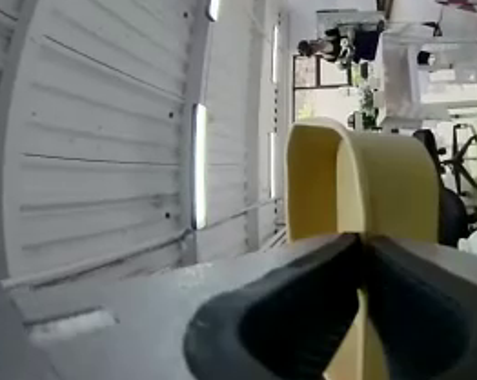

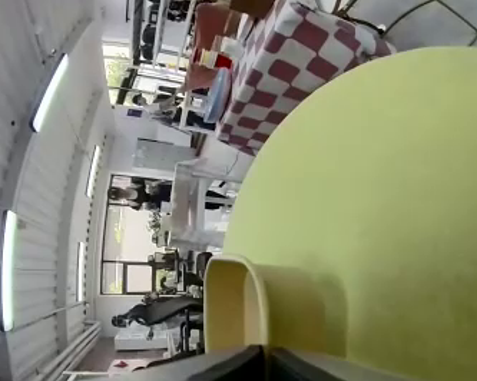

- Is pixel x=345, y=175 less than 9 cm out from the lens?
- No
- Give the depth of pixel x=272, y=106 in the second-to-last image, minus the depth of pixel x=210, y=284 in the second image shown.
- 478 cm
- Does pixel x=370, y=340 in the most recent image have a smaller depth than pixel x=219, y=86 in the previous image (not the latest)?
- Yes
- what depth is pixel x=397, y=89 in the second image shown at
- Approximately 13 cm
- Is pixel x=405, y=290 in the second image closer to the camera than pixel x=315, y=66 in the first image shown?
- Yes
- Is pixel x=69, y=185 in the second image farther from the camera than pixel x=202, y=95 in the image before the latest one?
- Yes
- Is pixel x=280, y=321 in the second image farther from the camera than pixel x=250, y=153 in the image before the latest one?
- No
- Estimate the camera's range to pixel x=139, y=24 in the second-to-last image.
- Approximately 258 cm
